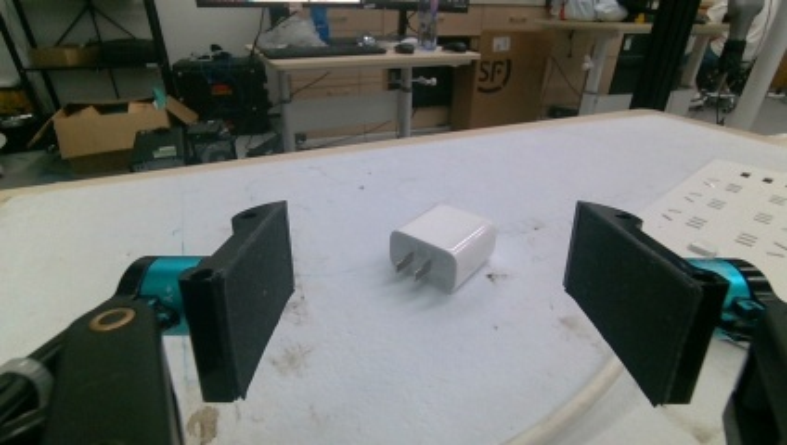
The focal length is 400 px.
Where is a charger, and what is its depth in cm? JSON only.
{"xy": [442, 247], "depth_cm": 22.3}
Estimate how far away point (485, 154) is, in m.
0.44
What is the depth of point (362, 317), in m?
0.21
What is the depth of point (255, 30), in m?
2.62
